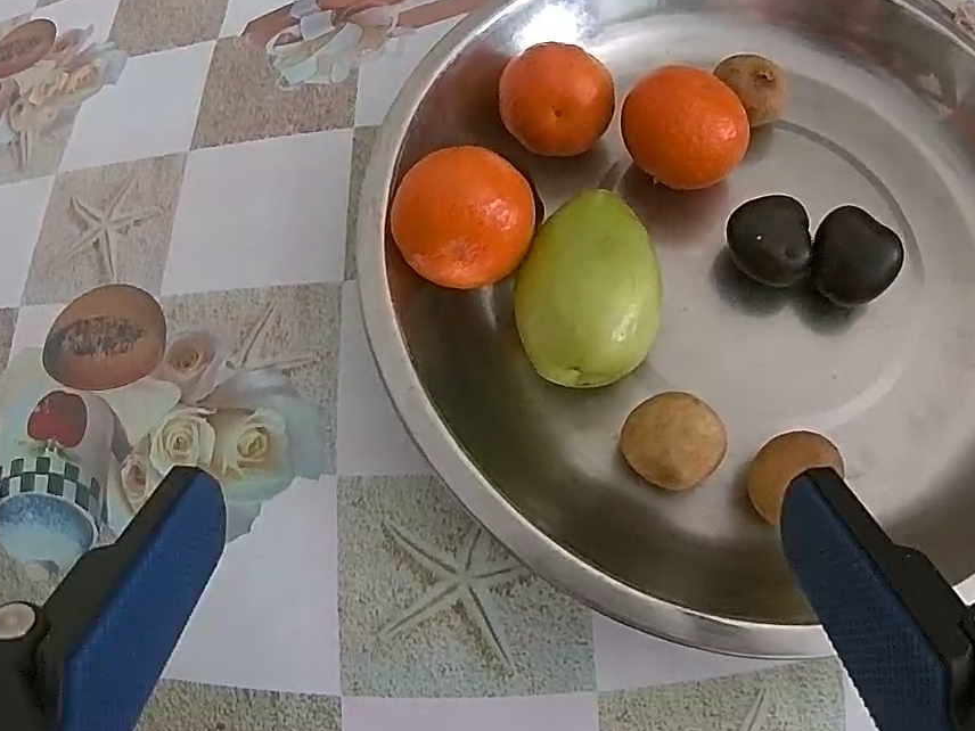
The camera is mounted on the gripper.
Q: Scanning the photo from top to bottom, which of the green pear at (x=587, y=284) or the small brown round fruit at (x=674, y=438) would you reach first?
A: the green pear
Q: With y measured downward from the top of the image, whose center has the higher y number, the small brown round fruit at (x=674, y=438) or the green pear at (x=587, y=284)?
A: the small brown round fruit
